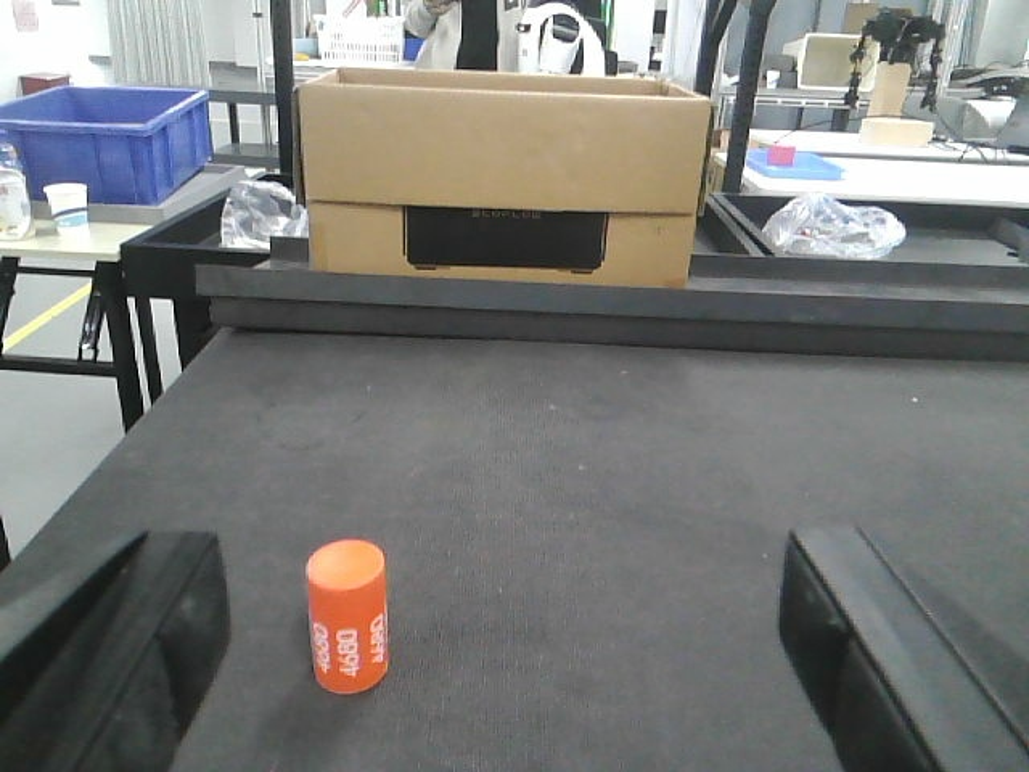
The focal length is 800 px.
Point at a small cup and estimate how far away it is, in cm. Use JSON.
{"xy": [66, 197], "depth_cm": 143.7}
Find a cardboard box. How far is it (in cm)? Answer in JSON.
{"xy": [459, 176], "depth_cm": 92.0}
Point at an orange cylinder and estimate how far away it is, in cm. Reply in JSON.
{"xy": [344, 570], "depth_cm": 46.5}
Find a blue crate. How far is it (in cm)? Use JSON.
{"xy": [134, 143], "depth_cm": 150.3}
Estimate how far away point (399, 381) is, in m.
0.871
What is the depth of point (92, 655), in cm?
8.3
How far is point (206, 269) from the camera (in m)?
0.948
